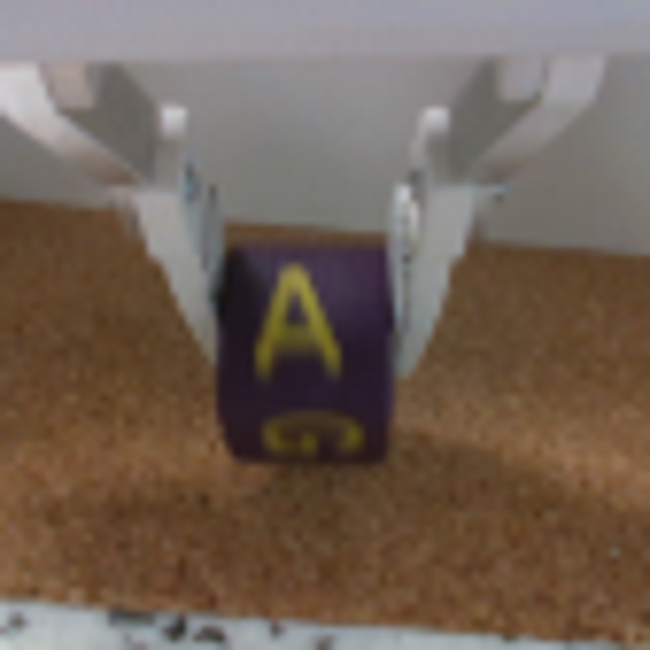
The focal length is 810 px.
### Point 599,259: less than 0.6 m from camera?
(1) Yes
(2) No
1

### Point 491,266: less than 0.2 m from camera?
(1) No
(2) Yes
1

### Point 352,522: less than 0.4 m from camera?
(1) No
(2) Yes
2

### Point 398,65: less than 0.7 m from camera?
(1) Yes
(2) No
1

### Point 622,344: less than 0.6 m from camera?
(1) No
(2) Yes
2

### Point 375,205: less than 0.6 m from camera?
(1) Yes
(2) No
1

